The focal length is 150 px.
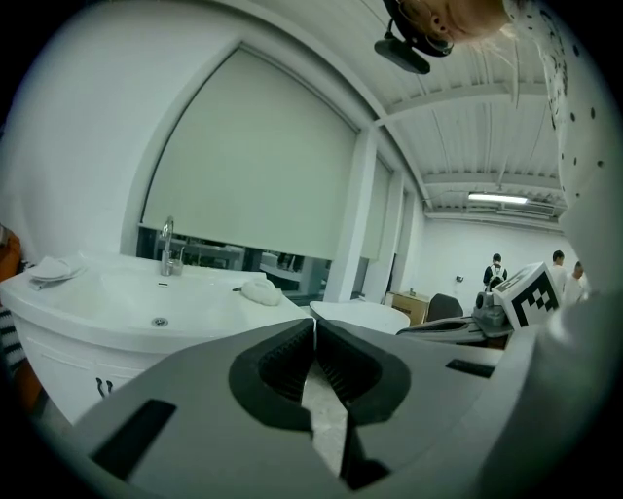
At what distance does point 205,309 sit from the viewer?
36.7cm

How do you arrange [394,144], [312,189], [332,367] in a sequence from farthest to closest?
[394,144] > [312,189] > [332,367]

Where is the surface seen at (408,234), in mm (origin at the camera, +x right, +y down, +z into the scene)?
(1860, -354, 2465)

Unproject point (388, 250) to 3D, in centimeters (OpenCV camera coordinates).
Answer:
(117.9, -3.3, 203.6)

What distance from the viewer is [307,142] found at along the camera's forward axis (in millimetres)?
911

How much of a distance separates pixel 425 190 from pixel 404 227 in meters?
1.030

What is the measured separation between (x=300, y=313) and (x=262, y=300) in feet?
0.482

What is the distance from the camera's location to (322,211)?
3.677ft

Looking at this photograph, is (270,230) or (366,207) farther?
(366,207)

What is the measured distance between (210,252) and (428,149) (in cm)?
310.6

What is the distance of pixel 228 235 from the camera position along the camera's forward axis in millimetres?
752

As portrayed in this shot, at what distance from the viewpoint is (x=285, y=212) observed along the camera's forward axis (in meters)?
0.932

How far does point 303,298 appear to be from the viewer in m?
1.454

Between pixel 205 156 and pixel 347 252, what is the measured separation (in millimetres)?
1237

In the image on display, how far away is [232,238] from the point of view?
76.7 cm

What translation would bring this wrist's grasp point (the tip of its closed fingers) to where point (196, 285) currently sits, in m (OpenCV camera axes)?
(-0.420, 0.063, 0.347)

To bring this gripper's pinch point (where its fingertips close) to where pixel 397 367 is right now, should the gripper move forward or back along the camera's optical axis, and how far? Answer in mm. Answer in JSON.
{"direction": "back", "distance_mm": 62}

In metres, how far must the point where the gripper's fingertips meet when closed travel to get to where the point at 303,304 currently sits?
1.314

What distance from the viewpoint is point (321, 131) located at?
95.9 cm

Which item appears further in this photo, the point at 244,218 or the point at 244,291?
the point at 244,218

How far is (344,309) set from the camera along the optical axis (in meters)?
1.170

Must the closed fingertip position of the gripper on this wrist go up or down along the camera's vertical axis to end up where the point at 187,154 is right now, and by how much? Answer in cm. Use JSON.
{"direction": "up", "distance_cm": 54.2}

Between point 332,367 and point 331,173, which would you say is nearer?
point 332,367

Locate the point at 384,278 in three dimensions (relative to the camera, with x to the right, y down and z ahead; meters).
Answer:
(1.124, 0.372, 2.040)

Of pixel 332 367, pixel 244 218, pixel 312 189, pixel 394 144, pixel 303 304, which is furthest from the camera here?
pixel 394 144

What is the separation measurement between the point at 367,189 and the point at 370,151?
444 millimetres

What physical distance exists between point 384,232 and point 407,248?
79.6cm
